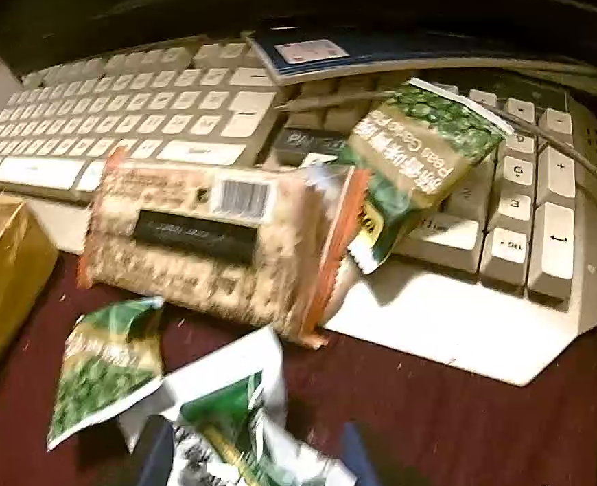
Given pixel (362, 445) and pixel (121, 364), return the one closer to the camera.
Answer:
Pixel (362, 445)
What depth would a depth sensor at the camera report for pixel (524, 373)?
Answer:
~12.0 centimetres
Work out how far pixel (307, 200) is from the camera's viewpoint.
Answer:
~13.8 centimetres
Camera-to-pixel (40, 413) range?
Answer:
~14.2 centimetres
distance from camera to pixel (143, 199)?
Answer:
~16.0 centimetres
Depth to pixel (508, 13), please.
Answer:
~17.5 centimetres
Not the pixel distance, the real one: how far is pixel (40, 413) from pixel (143, 199)?
Answer:
~9.9 centimetres
